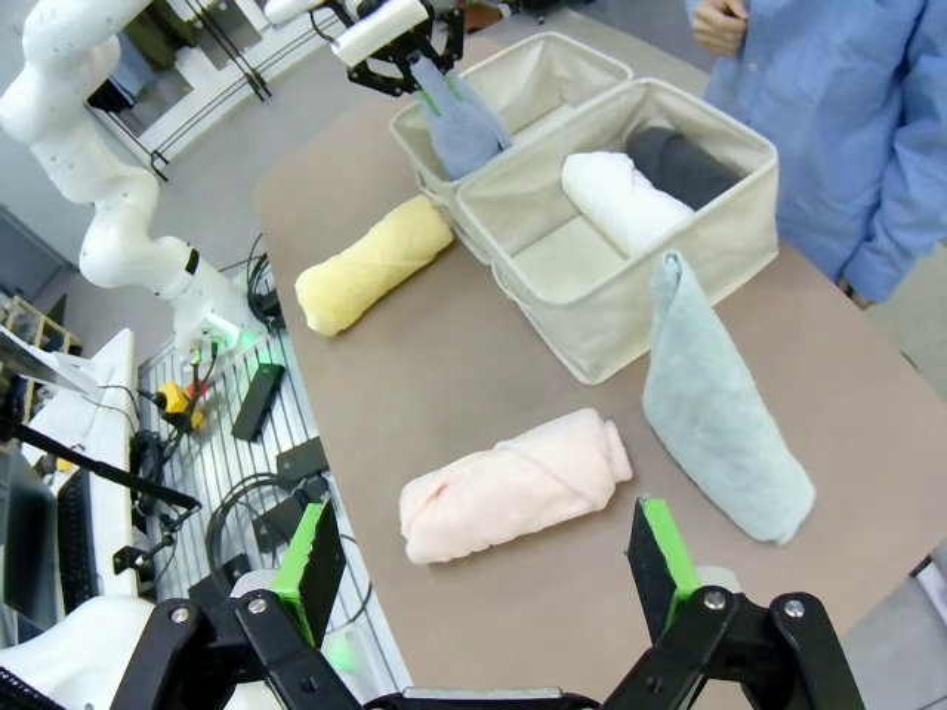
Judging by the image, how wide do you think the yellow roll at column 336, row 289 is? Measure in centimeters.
7.6 centimetres, roughly.
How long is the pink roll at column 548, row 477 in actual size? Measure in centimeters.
It's 21.1 centimetres long.
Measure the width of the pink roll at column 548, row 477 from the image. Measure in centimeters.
I'd put it at 8.4 centimetres.
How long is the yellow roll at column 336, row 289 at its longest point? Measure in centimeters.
Estimated 21.5 centimetres.
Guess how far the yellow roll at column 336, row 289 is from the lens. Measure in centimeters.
Roughly 67.2 centimetres from the viewpoint.
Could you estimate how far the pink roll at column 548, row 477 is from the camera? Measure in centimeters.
44.4 centimetres or so.
